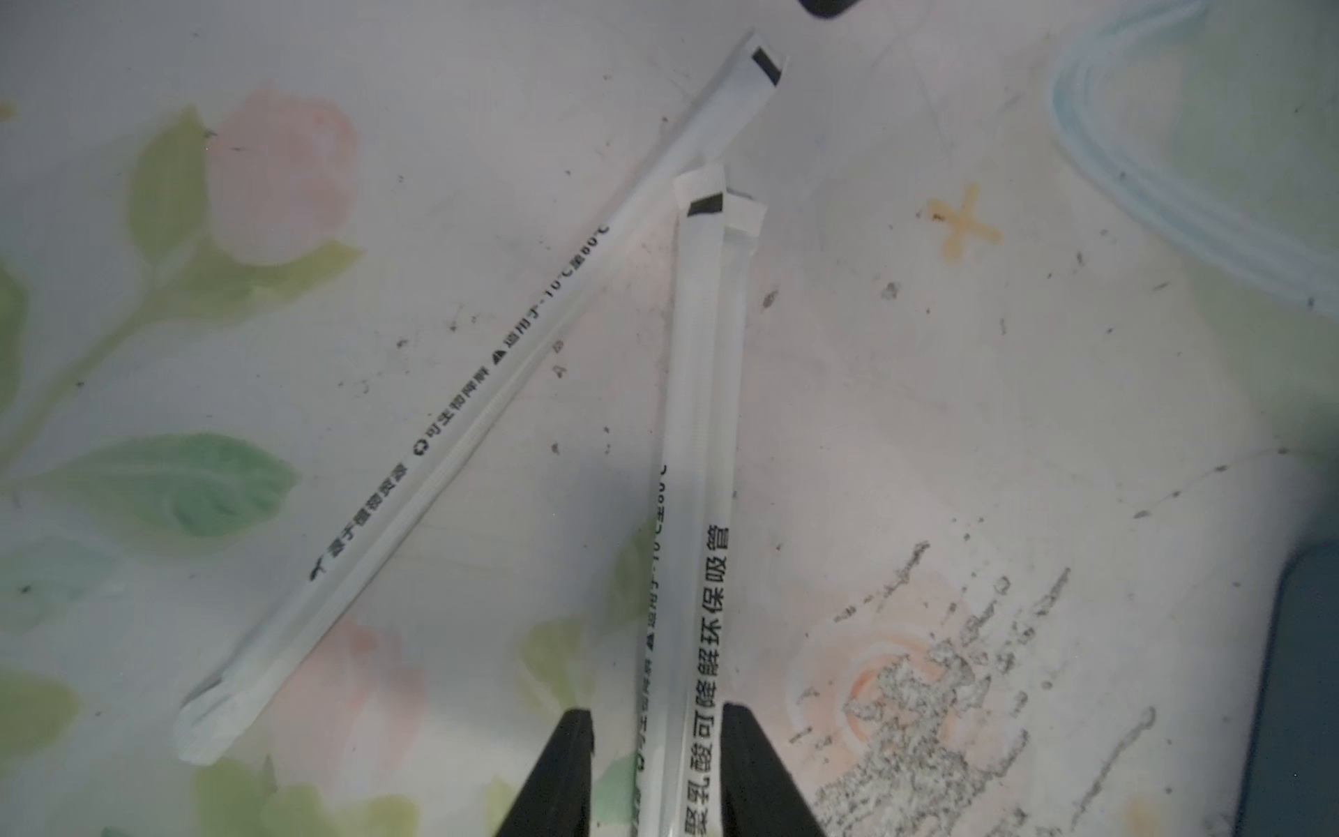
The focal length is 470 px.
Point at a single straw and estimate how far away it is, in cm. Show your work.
Location: (471, 435)
Endpoints: (180, 757), (773, 54)
Apparent size = √((773 − 180)² + (757 − 54)²) = 920 px
True size ≈ 23.5 cm
Distance = focal length × true size ÷ apparent size = 470 × 23.5 ÷ 920 = 12.0 cm
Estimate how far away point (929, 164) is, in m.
0.140
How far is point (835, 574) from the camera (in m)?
0.132
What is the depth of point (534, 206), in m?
0.129
